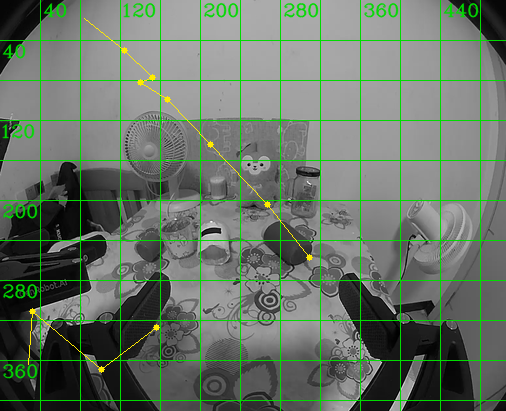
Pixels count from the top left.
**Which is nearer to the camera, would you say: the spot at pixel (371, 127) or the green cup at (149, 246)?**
green cup at (149, 246)

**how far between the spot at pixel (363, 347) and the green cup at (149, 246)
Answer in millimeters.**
441

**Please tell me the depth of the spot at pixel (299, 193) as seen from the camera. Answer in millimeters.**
576

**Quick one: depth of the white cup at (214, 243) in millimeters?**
373

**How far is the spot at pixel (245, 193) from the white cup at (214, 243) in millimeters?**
289

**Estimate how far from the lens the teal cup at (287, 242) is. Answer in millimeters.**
398

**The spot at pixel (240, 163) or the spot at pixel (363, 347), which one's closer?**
spot at pixel (363, 347)

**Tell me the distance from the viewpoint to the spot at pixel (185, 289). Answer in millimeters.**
334

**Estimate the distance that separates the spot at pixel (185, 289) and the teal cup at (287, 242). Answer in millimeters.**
219

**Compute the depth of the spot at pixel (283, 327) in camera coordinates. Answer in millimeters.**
262

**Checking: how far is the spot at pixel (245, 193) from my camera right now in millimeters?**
637

